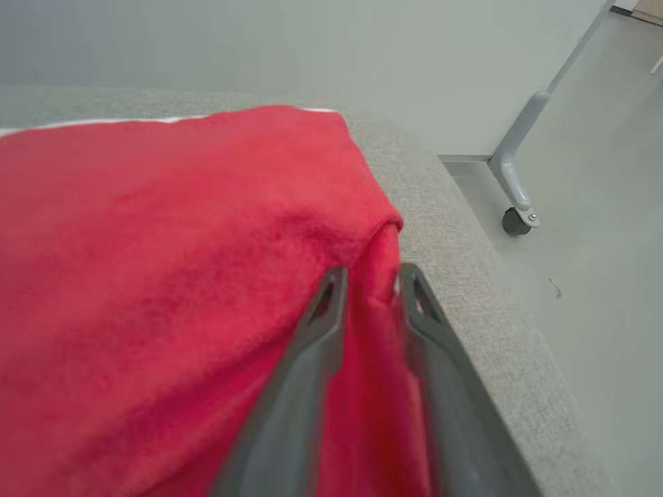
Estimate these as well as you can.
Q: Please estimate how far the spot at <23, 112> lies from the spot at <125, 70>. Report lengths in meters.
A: Around 0.312 m
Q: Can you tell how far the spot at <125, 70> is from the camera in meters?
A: Around 0.456 m
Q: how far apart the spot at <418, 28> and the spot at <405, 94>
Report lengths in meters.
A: Around 0.106 m
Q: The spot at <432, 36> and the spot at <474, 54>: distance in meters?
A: Around 0.089 m
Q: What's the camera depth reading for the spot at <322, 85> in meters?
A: Around 0.530 m
